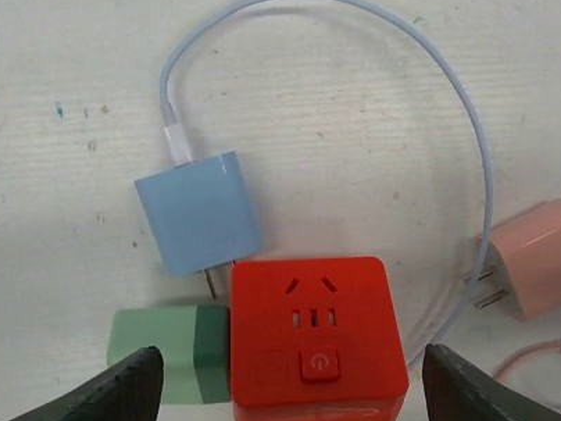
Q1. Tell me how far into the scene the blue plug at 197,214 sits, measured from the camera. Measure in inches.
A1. 8.4 in, roughly.

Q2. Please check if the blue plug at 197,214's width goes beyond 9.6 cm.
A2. No

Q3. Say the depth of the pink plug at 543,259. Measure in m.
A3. About 0.233 m from the camera.

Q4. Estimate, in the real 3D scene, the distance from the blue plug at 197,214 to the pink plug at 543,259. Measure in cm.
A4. I'd say 14.7 cm.

